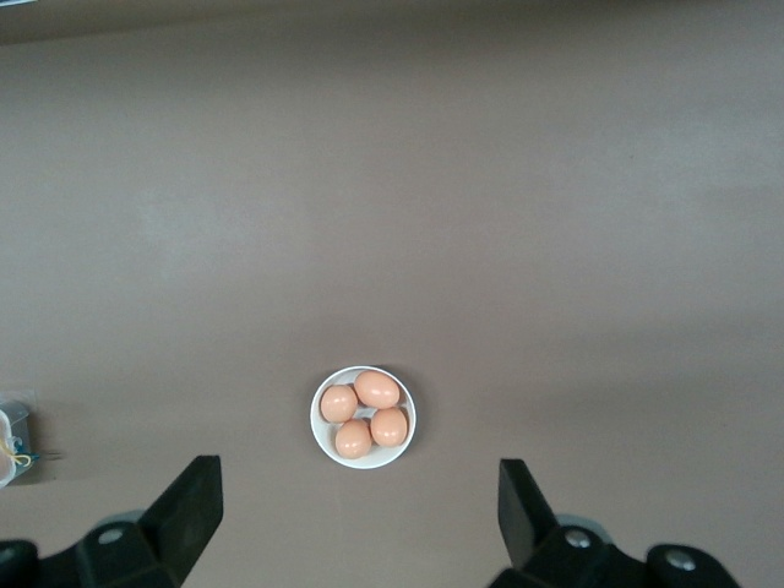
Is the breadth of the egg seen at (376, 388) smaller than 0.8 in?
No

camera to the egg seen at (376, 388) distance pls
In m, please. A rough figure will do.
0.52

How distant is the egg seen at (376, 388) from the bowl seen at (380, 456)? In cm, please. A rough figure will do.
8

